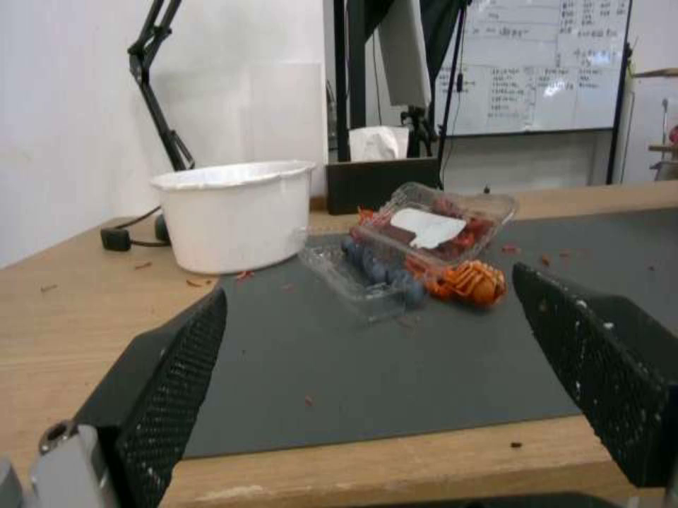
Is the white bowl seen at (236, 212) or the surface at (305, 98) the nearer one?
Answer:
the white bowl seen at (236, 212)
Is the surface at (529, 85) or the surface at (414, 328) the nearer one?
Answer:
the surface at (414, 328)
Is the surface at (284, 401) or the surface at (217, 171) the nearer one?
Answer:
the surface at (284, 401)
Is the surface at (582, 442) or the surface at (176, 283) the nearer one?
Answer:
the surface at (582, 442)
